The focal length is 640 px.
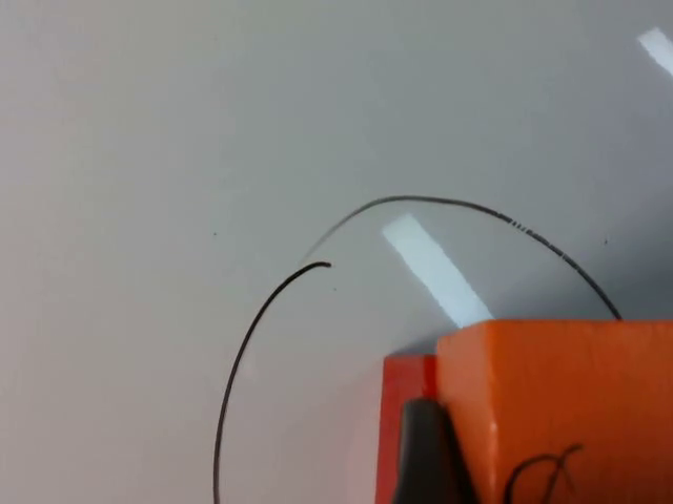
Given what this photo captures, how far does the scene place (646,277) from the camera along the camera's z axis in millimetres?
202

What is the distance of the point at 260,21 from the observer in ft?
0.65

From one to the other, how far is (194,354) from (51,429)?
1.64 inches

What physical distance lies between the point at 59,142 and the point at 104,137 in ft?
0.04

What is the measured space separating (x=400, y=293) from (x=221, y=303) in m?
0.05

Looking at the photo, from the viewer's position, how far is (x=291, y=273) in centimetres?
18.8

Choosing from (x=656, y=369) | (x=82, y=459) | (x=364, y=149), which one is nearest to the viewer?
(x=656, y=369)

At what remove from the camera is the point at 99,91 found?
19.0cm

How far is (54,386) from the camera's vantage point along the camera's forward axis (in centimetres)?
17.6

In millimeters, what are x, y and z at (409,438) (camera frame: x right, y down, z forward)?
(11, 27, 99)

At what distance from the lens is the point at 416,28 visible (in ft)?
0.67

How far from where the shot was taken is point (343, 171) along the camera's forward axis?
19.5cm

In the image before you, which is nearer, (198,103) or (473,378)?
(473,378)

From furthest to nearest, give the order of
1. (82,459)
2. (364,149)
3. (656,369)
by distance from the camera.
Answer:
(364,149) → (82,459) → (656,369)

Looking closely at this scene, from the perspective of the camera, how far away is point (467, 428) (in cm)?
9.5

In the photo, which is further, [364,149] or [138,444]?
[364,149]

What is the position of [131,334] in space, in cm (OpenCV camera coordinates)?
(-5.8, 2.0, 18.1)

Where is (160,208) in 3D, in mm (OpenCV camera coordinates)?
(-52, -16, 187)

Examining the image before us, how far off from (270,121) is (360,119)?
0.03m

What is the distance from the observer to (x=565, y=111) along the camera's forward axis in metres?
0.21

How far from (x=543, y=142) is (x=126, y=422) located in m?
0.15
